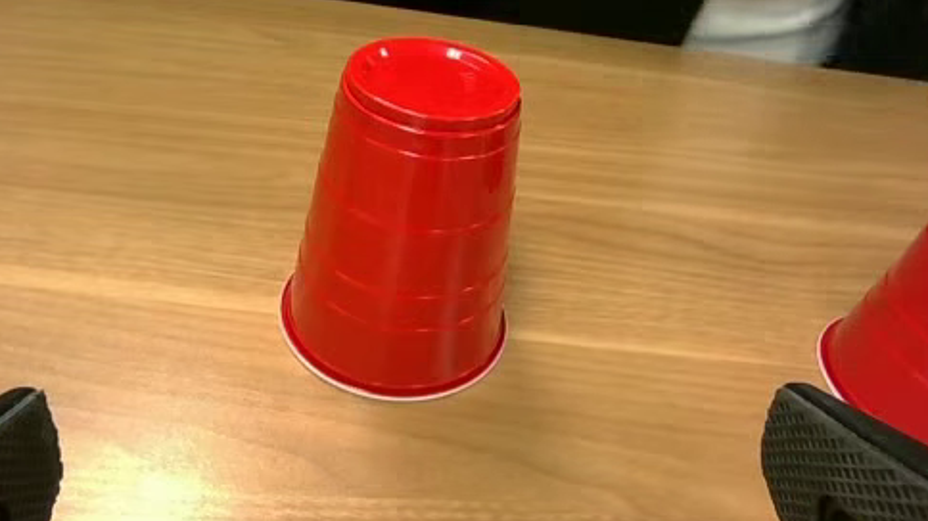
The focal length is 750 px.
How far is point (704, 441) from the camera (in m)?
0.280
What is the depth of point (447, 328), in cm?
26.9
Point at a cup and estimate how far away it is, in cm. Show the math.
Position in the image: (394, 292)
Opposite edges: (388, 397), (412, 39)
Apparent span = sqrt((412 - 388)**2 + (397 - 39)**2) = 359 px
Physical span ~ 13.2 cm
Distance from the camera = focal length * physical span / apparent span = 750 * 13.2 / 359 = 27.6 cm
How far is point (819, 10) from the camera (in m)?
0.622
